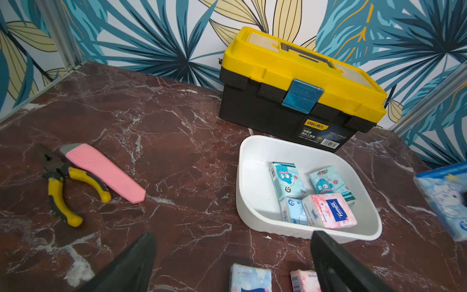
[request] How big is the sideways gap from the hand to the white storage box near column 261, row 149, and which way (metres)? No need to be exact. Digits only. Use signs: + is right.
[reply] 0.06
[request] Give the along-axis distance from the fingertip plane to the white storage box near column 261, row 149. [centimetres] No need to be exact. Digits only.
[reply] 24
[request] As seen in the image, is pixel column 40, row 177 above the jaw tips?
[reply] yes
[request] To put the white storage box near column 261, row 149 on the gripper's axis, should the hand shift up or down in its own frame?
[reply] down
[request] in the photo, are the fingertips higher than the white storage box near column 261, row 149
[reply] no
